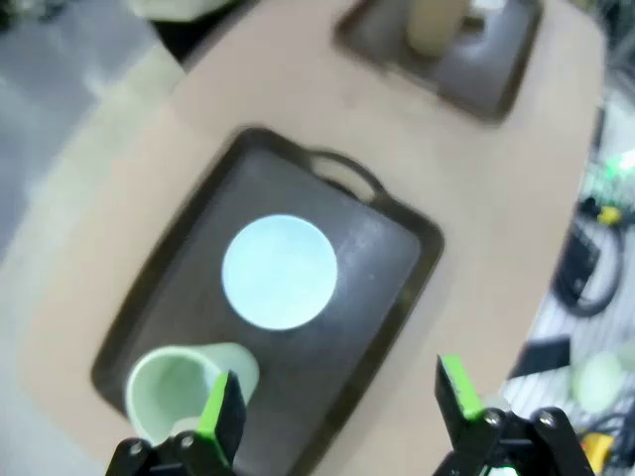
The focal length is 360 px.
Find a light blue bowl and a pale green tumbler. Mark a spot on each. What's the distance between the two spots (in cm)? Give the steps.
Light blue bowl: at (280, 271), depth ~ 35.4 cm
Pale green tumbler: at (180, 388), depth ~ 31.2 cm
Difference across the image ~ 14.8 cm
Depth difference = 35.4 - 31.2 = 4.2 cm
Total distance = sqrt(difference across the image**2 + depth difference**2) = sqrt(14.8**2 + 4.2**2) = 15.4 cm
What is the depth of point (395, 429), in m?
0.379
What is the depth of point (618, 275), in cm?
54.2
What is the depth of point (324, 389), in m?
0.384
